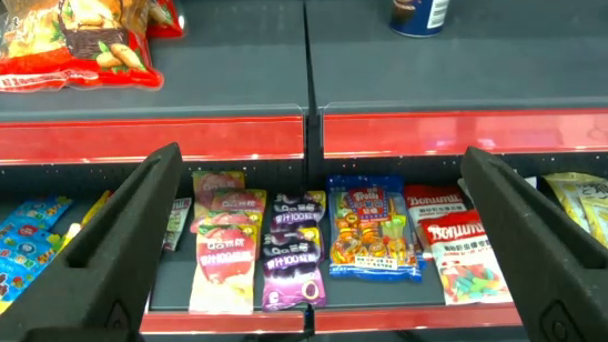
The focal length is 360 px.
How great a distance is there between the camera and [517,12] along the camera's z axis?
1.587 ft

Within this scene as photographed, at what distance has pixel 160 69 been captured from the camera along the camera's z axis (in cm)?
38.6

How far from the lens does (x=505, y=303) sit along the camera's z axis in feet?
1.997

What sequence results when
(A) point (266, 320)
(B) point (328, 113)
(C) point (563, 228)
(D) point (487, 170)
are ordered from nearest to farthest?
(C) point (563, 228)
(D) point (487, 170)
(B) point (328, 113)
(A) point (266, 320)

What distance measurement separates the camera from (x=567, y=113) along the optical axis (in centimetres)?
32.0

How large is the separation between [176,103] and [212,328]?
0.450 metres

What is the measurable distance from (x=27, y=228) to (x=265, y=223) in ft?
1.754

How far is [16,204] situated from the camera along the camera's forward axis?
33.17 inches

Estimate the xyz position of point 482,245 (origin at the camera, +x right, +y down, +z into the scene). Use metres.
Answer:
(0.310, 0.132, 0.641)

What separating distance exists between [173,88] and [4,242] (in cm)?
67.5

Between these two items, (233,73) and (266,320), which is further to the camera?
(266,320)

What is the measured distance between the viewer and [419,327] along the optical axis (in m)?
0.628

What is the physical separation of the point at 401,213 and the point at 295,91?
43.1 cm

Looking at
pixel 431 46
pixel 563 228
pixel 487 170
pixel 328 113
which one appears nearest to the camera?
pixel 563 228

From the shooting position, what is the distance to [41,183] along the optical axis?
0.849 metres

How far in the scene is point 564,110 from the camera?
0.321 m

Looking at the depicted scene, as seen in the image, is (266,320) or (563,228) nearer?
(563,228)

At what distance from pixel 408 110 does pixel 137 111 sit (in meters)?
0.241

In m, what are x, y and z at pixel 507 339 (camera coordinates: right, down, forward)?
(0.514, 0.427, 0.926)

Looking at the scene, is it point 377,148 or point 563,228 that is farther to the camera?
point 377,148

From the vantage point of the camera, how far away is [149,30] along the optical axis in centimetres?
44.4

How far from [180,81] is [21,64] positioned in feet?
0.520

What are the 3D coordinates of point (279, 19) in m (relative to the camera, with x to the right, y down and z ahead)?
(-0.034, -0.198, 0.479)
